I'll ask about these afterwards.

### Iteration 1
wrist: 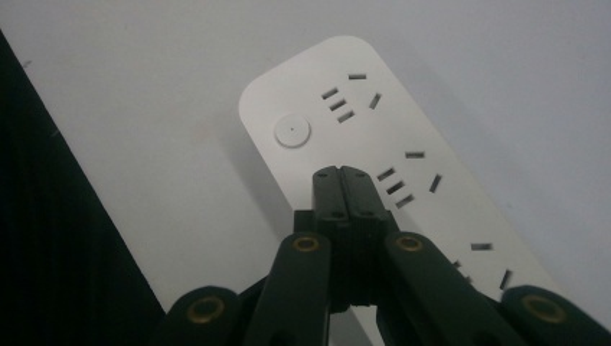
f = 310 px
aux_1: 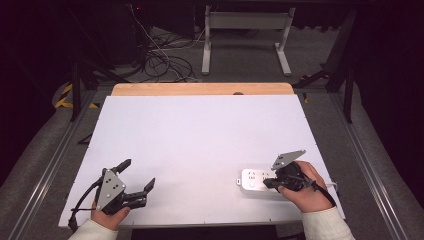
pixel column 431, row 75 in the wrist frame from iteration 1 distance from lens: 0.166 m

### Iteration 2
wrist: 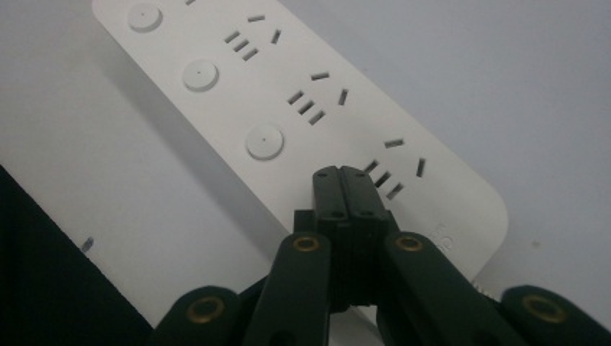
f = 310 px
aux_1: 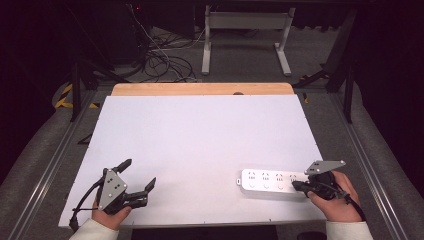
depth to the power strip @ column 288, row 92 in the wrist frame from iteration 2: 0.130 m
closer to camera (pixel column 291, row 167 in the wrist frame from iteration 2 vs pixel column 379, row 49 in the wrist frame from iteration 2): pixel column 291, row 167 in the wrist frame from iteration 2
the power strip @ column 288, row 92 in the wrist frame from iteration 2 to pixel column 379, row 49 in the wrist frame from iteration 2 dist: 0.074 m
